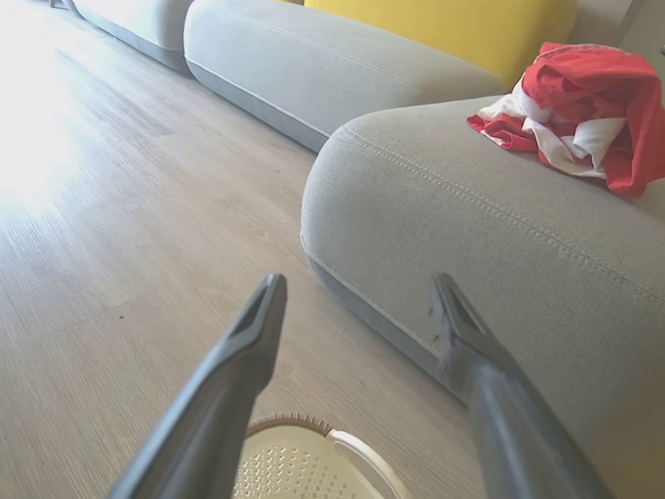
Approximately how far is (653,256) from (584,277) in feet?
0.250

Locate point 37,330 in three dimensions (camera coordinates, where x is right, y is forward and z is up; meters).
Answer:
(-0.442, 0.570, -0.122)

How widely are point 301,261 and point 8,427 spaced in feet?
1.651

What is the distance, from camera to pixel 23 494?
41.1 cm

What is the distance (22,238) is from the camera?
0.712 metres

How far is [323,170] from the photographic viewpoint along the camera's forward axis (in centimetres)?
54.6

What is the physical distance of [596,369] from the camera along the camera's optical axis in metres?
0.347

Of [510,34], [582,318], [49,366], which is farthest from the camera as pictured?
[510,34]

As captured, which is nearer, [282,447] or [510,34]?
[282,447]

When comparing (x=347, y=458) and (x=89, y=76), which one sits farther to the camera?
(x=89, y=76)

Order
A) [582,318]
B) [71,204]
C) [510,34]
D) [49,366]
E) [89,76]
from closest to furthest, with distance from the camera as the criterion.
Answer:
[582,318], [49,366], [71,204], [510,34], [89,76]

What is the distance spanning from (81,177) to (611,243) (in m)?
1.059

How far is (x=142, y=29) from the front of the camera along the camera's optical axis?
1.592 meters

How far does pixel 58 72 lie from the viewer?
1403mm

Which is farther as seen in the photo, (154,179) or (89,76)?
(89,76)

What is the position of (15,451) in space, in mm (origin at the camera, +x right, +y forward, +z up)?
(-372, 443, -238)

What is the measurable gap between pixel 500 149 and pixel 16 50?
1.977m

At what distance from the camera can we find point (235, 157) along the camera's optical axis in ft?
3.644

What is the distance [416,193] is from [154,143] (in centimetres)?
92.9

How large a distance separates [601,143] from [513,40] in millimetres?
950

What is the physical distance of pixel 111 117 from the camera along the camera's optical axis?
1.177 m

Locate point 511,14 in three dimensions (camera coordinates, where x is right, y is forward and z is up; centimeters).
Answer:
(57.9, 108.1, 76.7)

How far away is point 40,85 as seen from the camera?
1.282 m
